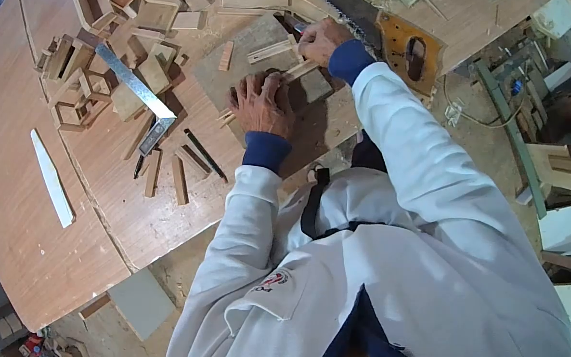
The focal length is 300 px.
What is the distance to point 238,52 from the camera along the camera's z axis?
49.2cm

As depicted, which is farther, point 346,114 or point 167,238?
point 167,238

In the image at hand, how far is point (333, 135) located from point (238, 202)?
8.59 inches

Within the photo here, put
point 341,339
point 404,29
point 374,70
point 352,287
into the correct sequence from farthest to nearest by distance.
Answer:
point 404,29 > point 374,70 > point 352,287 > point 341,339

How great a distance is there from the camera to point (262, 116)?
43.5cm

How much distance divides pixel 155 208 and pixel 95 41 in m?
0.451

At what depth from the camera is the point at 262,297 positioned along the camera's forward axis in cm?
27.2

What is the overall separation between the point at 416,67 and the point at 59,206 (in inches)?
35.23

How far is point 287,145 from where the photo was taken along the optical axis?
0.459m

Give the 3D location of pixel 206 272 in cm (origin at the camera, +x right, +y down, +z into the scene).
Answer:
(-10.2, 12.4, 36.8)

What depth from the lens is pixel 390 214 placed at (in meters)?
0.423

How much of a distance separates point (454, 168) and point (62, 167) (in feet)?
2.745

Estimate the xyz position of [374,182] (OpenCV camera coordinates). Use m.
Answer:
(0.151, 0.007, 0.489)

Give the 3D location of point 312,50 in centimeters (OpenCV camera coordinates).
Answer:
(4.3, -18.4, 40.1)

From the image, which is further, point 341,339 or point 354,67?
point 354,67

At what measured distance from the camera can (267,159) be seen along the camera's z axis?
0.464 metres

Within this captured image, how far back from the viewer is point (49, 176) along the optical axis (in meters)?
0.618

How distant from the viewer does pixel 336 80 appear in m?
0.519

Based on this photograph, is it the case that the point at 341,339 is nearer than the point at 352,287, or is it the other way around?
the point at 341,339

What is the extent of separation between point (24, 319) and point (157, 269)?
0.793 m

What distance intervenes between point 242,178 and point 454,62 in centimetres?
46.2

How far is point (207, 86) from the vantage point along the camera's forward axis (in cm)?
50.8

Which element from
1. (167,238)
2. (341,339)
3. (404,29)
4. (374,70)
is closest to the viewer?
(341,339)
